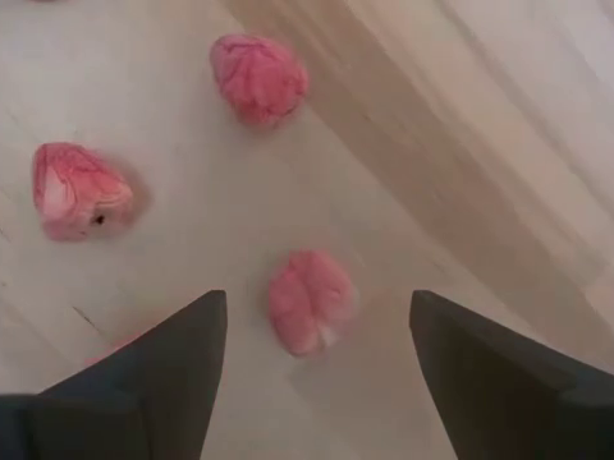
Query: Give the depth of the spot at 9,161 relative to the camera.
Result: Around 12 centimeters.
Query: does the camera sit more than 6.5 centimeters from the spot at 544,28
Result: Yes.
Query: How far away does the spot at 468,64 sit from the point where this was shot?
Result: Around 13 centimeters.
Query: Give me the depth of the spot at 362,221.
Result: Around 13 centimeters.
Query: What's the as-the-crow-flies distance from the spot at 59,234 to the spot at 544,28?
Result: Around 16 centimeters.
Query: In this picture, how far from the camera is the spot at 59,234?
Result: Around 11 centimeters.
